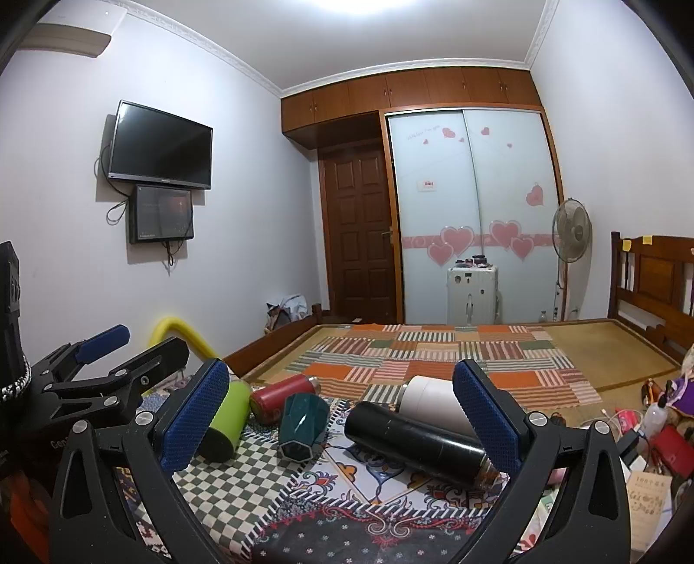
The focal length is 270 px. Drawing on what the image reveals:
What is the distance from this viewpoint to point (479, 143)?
1792 mm

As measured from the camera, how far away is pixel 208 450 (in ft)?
0.946

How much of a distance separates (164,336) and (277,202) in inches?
62.75

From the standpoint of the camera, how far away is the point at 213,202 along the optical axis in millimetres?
1588

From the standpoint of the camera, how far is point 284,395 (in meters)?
0.413

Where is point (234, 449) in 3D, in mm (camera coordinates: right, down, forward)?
(-142, 218, 295)

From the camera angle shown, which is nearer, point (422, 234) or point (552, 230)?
point (552, 230)

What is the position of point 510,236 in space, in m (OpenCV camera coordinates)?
(1.400, -0.423, 1.846)

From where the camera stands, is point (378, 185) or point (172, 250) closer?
point (172, 250)

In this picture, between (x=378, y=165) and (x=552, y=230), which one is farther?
(x=378, y=165)

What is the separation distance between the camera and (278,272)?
7.752ft

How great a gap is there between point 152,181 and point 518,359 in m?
1.863

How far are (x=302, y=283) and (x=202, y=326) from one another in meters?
1.399

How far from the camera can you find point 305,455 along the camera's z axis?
0.296 meters

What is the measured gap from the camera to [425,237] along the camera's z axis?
2.134 m

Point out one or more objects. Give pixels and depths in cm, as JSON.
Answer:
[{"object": "red cup", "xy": [278, 396], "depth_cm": 40.8}, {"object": "lime green cup", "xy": [227, 418], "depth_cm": 33.0}, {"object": "black bottle", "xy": [412, 437], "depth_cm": 26.5}, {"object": "white cup", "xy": [430, 396], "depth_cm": 32.1}, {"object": "teal faceted cup", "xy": [301, 427], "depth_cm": 31.1}]

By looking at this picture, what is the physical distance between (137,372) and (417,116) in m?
2.530

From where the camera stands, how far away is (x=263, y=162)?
2.106 meters
